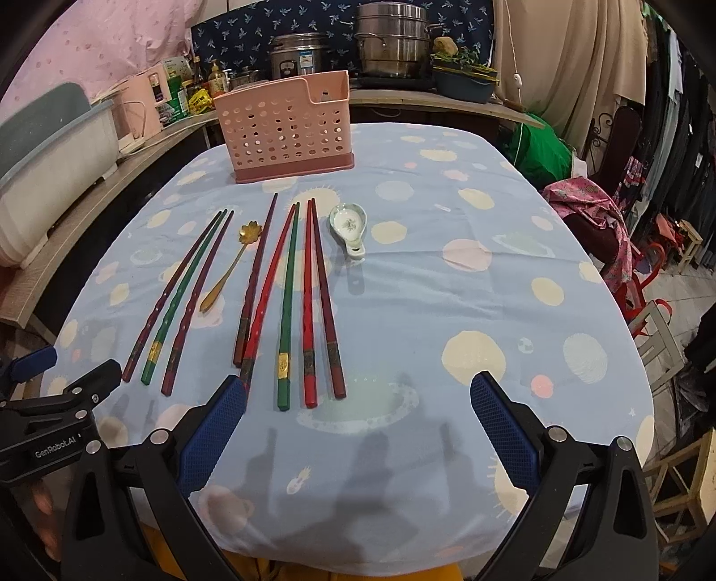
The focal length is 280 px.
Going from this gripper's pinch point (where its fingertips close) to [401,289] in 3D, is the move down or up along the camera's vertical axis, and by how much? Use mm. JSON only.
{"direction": "up", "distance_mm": 45}

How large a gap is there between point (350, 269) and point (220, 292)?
119mm

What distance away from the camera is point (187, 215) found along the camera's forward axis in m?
0.325

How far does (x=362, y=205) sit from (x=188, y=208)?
0.858 feet

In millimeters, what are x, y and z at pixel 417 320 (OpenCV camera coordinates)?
(42, 15, 202)

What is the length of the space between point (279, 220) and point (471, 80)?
0.823m

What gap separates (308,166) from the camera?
359mm

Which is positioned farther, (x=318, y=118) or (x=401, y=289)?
(x=318, y=118)

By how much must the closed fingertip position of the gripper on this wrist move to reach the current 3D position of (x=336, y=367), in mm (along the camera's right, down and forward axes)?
(-16, 7, 49)

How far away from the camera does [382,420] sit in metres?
0.157

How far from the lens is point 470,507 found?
4.60 inches

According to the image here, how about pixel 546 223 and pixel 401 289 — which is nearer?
pixel 401 289

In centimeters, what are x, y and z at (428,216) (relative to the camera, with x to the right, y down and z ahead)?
(7.3, -9.0, 28.2)

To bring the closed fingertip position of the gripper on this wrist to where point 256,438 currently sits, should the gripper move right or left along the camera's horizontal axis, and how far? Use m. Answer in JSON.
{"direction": "left", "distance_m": 0.066}

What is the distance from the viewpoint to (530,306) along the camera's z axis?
7.97 inches

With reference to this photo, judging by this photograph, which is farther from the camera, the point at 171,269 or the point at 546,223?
the point at 546,223

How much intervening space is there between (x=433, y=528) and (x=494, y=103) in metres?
1.178

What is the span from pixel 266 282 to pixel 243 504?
174 mm

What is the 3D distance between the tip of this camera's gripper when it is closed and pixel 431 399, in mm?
61

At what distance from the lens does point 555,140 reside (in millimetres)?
768

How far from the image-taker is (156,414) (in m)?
0.156

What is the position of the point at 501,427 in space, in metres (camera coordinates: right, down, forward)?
(0.050, 0.045, 0.081)

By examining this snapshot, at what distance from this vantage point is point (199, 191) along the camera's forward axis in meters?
0.371

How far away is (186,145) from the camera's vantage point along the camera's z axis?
2.011 feet

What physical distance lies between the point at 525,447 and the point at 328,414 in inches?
4.79

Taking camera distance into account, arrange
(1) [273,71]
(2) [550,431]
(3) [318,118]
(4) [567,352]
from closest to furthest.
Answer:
(2) [550,431] → (4) [567,352] → (3) [318,118] → (1) [273,71]

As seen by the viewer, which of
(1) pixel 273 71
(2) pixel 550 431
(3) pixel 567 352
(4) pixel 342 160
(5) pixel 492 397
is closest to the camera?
(2) pixel 550 431
